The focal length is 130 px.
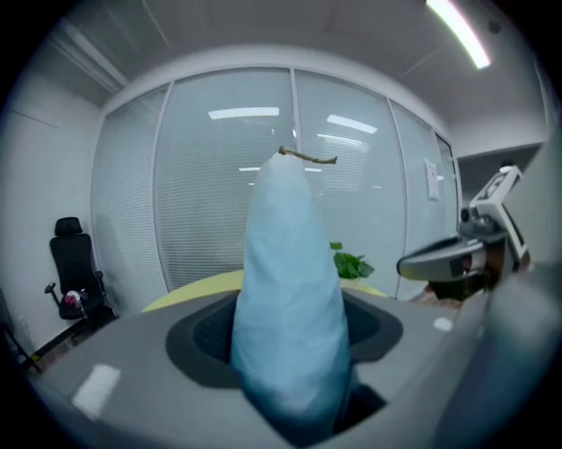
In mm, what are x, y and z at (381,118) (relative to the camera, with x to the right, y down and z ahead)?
(981, -1058, 930)

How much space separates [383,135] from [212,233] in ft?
5.577

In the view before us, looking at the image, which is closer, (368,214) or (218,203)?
(218,203)

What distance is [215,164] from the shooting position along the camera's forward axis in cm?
79.3

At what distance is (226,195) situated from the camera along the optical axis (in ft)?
2.698

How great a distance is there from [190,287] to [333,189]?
1.072 meters

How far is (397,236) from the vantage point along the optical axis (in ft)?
3.374

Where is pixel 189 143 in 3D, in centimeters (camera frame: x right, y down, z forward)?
(-67.7, -58.3, 74.7)

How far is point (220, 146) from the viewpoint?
2.579 feet

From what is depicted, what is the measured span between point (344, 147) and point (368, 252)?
0.870 m

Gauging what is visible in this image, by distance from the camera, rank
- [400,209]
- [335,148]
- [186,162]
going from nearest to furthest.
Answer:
[186,162] < [335,148] < [400,209]

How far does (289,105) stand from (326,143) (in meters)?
0.419

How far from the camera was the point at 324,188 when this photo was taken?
89.9cm

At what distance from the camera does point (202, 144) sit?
2.506 feet

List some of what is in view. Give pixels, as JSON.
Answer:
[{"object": "umbrella", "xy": [290, 289]}]

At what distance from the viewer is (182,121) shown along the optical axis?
0.714 meters

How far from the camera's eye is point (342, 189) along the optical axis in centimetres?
91.8
